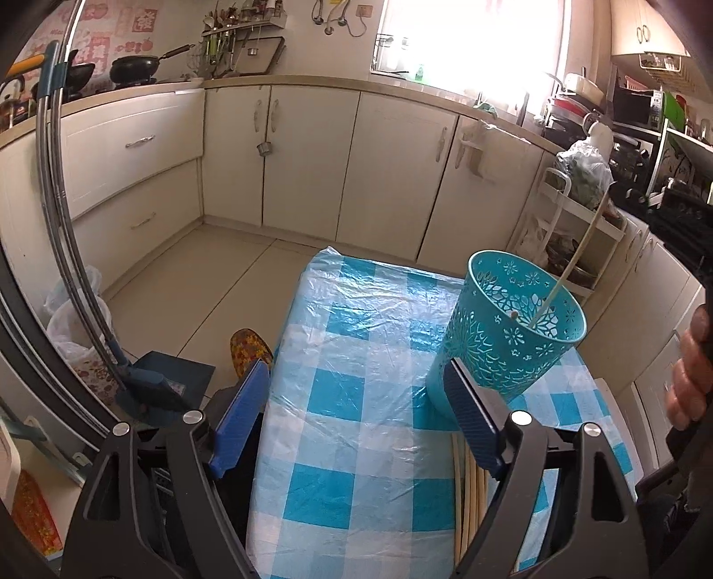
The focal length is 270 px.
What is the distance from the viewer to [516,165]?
0.74 metres

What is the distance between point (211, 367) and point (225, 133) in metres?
0.98

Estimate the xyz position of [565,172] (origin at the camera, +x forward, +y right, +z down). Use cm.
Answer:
(65.0, 70.7, -39.0)

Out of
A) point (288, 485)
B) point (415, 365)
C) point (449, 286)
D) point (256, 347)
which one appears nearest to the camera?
point (288, 485)

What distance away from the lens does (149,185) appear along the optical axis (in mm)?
815

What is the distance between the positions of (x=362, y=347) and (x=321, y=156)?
913mm

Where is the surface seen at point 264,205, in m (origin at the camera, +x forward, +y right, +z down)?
(1.184, -0.417, -0.391)

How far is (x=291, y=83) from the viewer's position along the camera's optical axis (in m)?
0.83

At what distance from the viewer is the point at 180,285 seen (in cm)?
94.6

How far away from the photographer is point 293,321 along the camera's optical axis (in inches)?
13.45

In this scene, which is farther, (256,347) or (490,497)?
(256,347)

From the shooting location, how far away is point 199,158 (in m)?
1.05

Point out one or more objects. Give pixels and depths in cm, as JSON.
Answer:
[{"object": "teal basket", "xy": [513, 330], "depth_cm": 17.4}, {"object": "checked table", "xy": [357, 356], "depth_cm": 31.9}, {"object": "corner cabinets", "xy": [308, 156], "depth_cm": 101.0}]

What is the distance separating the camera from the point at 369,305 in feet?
1.28

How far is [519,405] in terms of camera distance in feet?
0.94

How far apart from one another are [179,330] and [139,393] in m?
0.40

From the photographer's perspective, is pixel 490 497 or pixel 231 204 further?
pixel 231 204

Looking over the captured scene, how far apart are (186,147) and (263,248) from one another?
0.62 m
